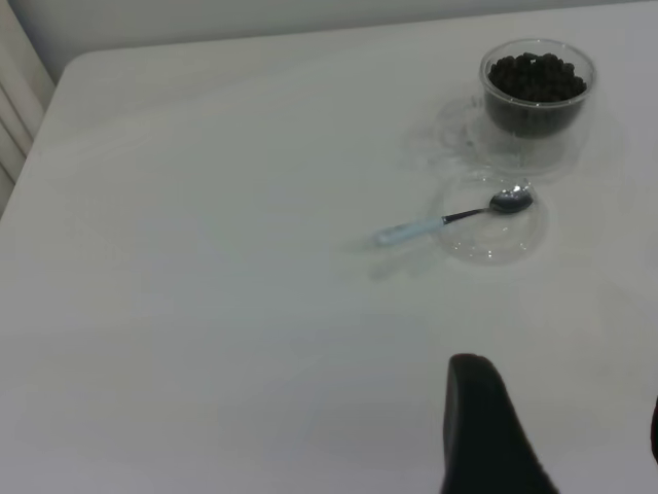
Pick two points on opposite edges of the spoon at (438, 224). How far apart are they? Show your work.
Real size ≈ 12.9 cm
Endpoints: (379, 244), (530, 194)
Size in the image = sqrt((530 - 379)^2 + (244 - 194)^2) = 159 px
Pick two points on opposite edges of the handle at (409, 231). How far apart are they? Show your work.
Real size ≈ 5.6 cm
Endpoints: (374, 240), (443, 223)
Size in the image = sqrt((443 - 374)^2 + (240 - 223)^2) = 71 px
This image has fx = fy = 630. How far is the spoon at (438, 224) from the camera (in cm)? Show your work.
Depth = focal length * real size / size in the image = 630 * 12.9 / 159 = 51.1 cm
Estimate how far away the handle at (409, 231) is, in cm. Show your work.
Depth = focal length * real size / size in the image = 630 * 5.6 / 71 = 49.7 cm
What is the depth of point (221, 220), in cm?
51.6
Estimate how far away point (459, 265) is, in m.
0.470
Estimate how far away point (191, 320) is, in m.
0.457
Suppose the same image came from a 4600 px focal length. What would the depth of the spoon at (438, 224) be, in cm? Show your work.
Depth = focal length * real size / size in the image = 4600 * 12.9 / 159 = 373.2 cm
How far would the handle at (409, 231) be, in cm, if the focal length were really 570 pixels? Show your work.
Depth = focal length * real size / size in the image = 570 * 5.6 / 71 = 45.0 cm
